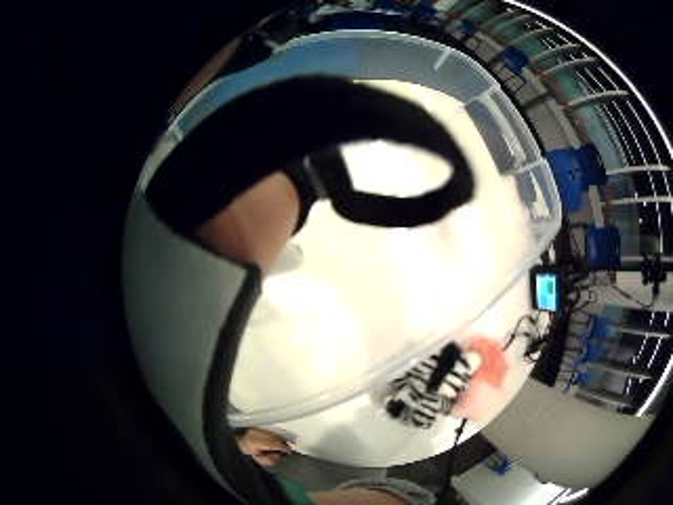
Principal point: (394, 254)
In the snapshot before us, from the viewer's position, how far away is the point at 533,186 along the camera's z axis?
0.36m

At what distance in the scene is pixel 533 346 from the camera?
1.271ft

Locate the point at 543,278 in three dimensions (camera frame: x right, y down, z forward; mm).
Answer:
(399, 65, 344)

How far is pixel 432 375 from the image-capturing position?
0.21m

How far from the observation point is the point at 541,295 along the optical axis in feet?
1.17

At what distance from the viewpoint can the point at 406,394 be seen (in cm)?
19.4

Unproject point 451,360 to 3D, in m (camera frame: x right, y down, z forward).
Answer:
(0.083, 0.157, 0.214)

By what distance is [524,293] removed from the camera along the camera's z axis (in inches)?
14.93

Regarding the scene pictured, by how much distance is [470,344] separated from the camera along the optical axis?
0.30 metres

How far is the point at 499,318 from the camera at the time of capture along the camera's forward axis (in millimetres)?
347

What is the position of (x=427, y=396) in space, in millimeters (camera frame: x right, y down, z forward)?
(48, 205, 190)

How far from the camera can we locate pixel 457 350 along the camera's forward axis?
8.84 inches
